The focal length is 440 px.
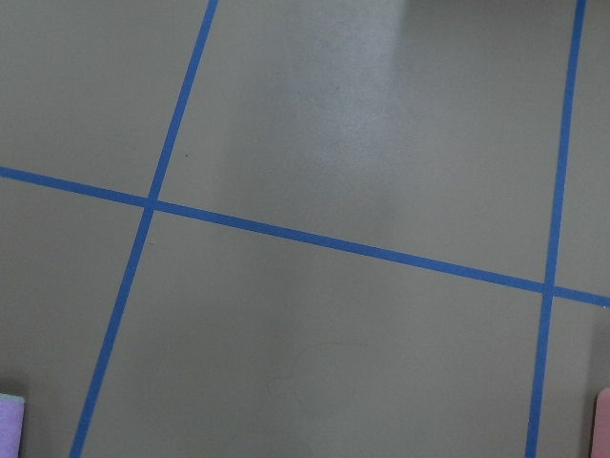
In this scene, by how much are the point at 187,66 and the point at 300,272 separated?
0.811 ft

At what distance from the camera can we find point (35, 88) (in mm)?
455

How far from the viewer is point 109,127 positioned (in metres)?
0.45

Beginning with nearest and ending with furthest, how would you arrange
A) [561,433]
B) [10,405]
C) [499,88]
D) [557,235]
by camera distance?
[10,405] < [561,433] < [557,235] < [499,88]

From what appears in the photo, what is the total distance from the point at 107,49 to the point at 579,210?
0.52 meters

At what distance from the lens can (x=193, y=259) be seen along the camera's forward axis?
42.5cm

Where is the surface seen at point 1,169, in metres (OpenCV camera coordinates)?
(-0.304, -0.058, 0.438)

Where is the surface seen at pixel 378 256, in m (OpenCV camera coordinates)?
(0.071, 0.028, 0.430)

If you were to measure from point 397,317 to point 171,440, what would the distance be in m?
0.23

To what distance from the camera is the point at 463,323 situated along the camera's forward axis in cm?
41.9

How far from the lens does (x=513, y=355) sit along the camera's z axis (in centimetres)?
41.5

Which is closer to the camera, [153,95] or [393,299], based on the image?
[393,299]

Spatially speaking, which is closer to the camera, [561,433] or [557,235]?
[561,433]

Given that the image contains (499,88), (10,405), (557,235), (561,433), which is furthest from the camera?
(499,88)

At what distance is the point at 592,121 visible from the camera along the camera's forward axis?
1.514ft

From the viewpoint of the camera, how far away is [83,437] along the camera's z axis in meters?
0.39

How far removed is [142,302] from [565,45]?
20.35 inches

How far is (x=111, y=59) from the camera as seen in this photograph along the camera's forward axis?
18.23 inches

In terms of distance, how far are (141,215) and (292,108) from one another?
7.32 inches

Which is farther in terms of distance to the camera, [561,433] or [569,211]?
[569,211]

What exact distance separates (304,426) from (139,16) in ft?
1.48

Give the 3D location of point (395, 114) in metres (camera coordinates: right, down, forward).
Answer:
(0.092, -0.118, 0.458)

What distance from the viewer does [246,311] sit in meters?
0.42
